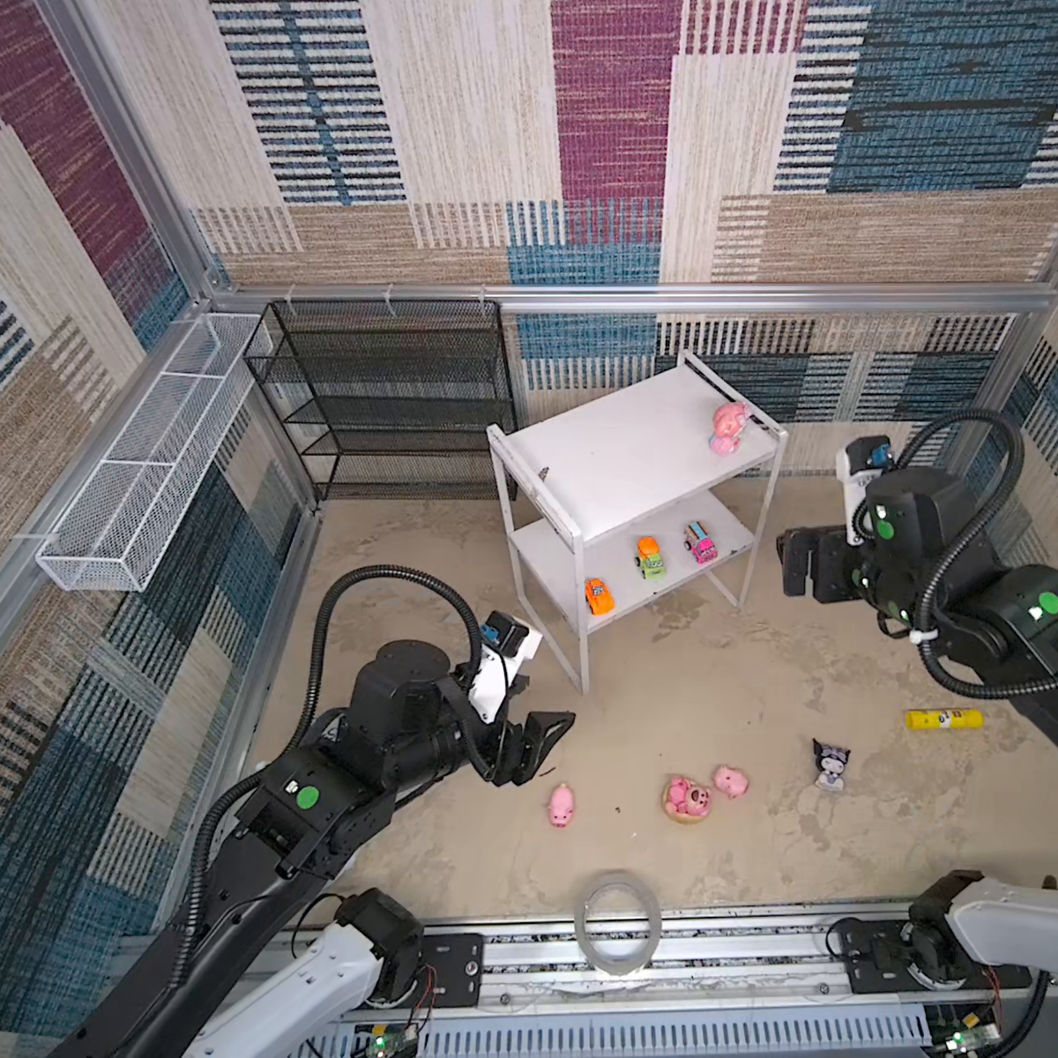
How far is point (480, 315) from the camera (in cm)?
95.3
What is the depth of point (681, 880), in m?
0.81
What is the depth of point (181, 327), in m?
0.90
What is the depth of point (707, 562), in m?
0.91
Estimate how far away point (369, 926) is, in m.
0.65
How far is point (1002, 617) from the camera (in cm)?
43.4
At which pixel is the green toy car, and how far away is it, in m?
(648, 558), 0.882 m
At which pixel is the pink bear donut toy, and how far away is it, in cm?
(686, 801), 83.7 cm
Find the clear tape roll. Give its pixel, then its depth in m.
(643, 891), 0.775 m
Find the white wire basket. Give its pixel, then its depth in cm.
(114, 531), 72.0 cm
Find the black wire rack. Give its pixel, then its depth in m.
(377, 398), 1.120 m
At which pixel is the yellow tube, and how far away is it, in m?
(917, 720), 0.914 m
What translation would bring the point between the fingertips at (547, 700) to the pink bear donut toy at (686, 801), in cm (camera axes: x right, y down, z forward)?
16.1, 16.0, 14.7
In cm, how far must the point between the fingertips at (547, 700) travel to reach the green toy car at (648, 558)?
26.6
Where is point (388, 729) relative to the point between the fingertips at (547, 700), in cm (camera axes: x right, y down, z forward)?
-10.1, -2.3, -19.6
